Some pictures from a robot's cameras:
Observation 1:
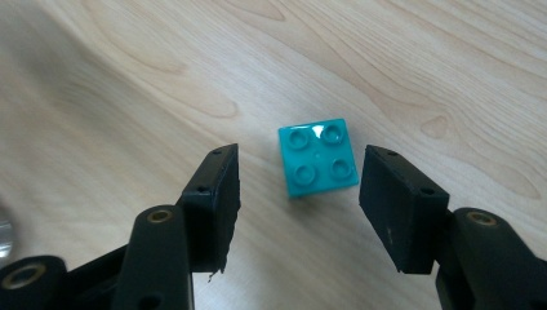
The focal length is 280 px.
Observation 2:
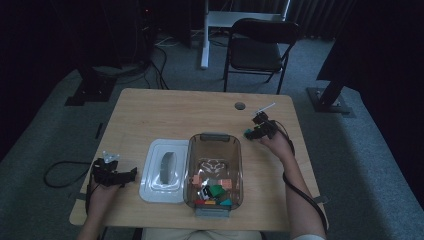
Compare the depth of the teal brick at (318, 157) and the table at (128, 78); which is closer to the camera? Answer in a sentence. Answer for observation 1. Looking at the teal brick at (318, 157) and the table at (128, 78), what sits nearer the lens is the teal brick.
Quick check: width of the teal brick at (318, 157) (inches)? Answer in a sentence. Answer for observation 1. From the image, the width of the teal brick at (318, 157) is estimated at 1.3 inches.
